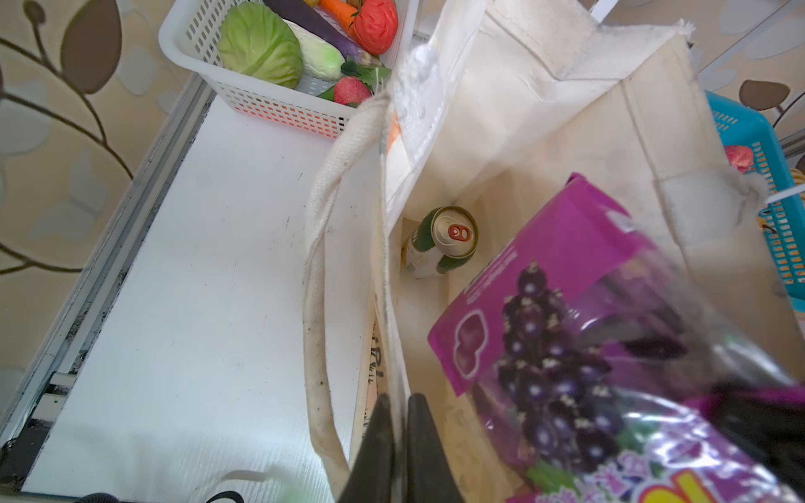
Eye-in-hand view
> Relative to the TCP, is the can off to the right? True or false?
True.
> I need the approach-axis distance from the fingertips to the can. (Unit: millimetres) Roughly is fine. Don't use digits.
One hundred ninety-six millimetres.
